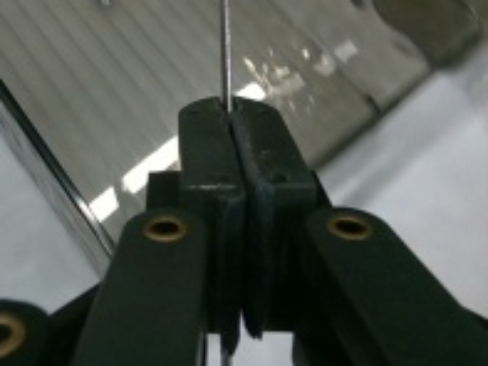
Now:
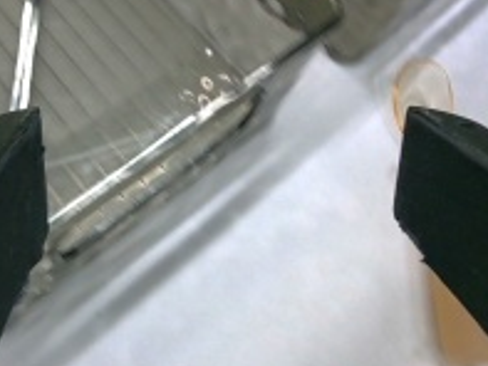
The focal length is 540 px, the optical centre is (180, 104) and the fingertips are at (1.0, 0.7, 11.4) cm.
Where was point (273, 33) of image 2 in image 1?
[393, 42]
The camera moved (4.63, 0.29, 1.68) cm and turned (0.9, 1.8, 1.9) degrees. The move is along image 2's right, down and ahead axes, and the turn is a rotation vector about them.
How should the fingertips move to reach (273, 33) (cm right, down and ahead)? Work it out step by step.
Same point in image 1: (393, 42)
Lens distortion: small
Corrected for the turn = (393, 42) rotated by (-0.9, -1.8, -1.9) degrees = (371, 45)
Disparity in x = 371 − 273 = 98 px
Pixels from centre = 371 − 180 = 191 px
Depth = (focal length × move right − pixels from centre × move ahead) / disparity = (540 × 4.63 − 191 × 1.68) / 98 = (2500.2 − 320.88) / 98 = 2179.32 / 98 = 22.2 cm
Right of the camera = (x − centre x) × depth / focal length = (273 − 180) × 22.2 / 540 = 3.8 cm
Down from the camera = (y − centre y) × depth / focal length = (33 − 104) × 22.2 / 540 = -2.9 cm
Offset = (right, down, depth) − fingertips = (3.8, -2.9, 22.2) − (1.0, 0.7, 11.4) = (2.8, -3.6, 10.8) cm
Is that point where the fingertips would close? no
